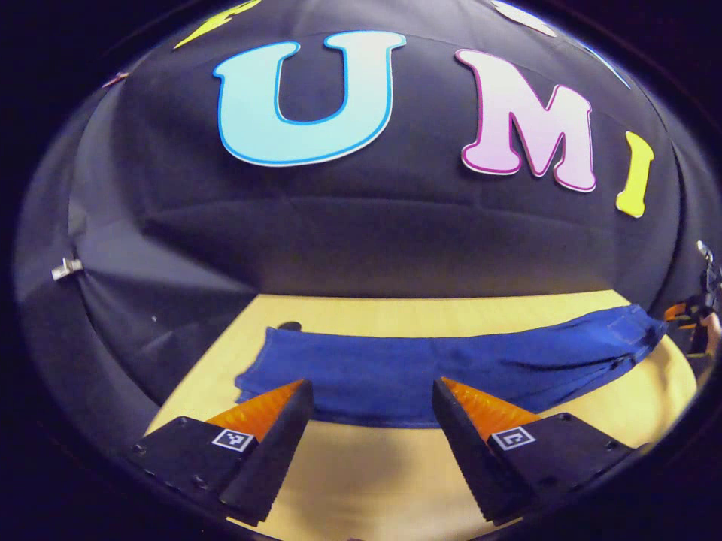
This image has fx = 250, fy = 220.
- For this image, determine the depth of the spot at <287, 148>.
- Around 33 cm
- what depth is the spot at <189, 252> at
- Around 48 cm
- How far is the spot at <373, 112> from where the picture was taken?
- Around 29 cm
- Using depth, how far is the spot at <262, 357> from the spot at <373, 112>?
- Around 51 cm
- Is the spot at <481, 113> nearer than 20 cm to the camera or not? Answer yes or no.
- No
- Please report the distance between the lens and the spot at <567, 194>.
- Around 34 cm
